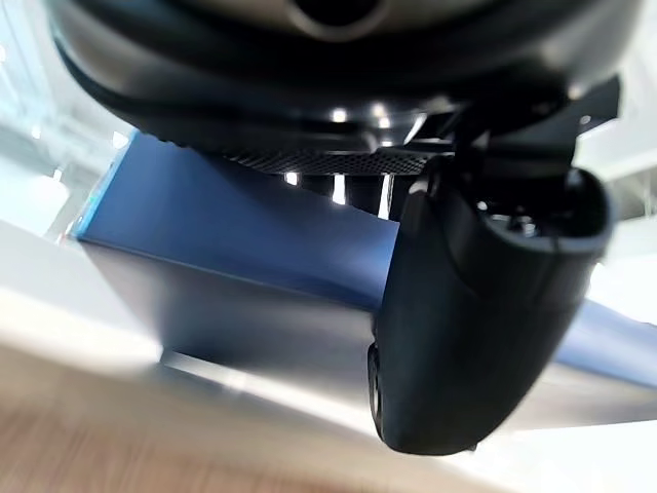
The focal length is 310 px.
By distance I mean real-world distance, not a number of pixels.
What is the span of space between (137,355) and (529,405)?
207mm

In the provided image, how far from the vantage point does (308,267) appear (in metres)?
0.084

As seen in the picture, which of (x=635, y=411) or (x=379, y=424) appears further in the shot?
(x=635, y=411)

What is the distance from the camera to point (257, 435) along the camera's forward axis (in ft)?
0.529

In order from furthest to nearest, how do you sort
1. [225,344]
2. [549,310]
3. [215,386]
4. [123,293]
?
[215,386] → [225,344] → [123,293] → [549,310]

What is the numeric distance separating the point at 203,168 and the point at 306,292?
0.044 m

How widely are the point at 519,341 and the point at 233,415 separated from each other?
15.9cm

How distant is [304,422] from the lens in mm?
179

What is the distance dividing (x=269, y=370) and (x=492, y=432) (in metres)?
0.113

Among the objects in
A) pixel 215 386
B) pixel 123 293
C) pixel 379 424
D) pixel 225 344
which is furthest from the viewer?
pixel 215 386

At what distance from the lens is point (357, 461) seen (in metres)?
0.175

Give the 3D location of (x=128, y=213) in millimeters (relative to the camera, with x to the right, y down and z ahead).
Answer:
(-55, -12, 79)

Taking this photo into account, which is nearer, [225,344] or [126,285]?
[126,285]

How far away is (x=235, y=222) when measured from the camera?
0.084 m

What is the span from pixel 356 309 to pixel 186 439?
122 mm

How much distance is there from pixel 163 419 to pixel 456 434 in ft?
0.473

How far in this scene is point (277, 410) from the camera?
177 mm

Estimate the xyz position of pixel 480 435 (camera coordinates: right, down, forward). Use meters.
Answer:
(0.028, 0.035, 0.062)

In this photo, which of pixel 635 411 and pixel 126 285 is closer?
pixel 126 285

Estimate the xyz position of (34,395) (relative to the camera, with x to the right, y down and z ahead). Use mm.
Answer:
(-134, 59, 131)

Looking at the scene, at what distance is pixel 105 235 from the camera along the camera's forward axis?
0.253 feet

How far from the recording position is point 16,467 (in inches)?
4.36

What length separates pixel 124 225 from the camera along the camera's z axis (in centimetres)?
7.8
